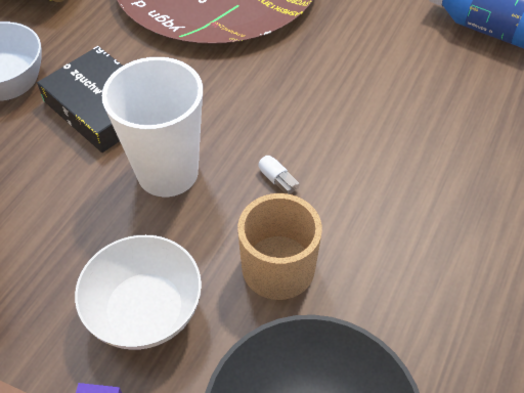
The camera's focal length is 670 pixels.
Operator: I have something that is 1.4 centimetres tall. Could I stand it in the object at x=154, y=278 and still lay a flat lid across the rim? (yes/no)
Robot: yes
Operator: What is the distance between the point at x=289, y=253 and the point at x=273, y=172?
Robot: approx. 6.9 centimetres
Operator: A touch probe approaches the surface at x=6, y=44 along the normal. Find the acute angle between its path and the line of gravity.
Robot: approx. 67°
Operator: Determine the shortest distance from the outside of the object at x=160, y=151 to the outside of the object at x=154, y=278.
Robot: approx. 5.3 centimetres
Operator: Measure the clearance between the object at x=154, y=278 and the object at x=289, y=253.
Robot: approx. 3.0 centimetres
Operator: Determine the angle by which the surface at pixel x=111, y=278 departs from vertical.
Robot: approx. 39°
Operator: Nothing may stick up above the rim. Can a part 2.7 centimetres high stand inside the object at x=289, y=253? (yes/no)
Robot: yes
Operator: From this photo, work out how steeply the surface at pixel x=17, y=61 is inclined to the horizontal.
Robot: approx. 0°
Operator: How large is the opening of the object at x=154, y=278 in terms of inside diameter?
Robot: approx. 7.8 centimetres
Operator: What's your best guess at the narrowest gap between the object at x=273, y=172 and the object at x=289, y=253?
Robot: approx. 3.5 centimetres
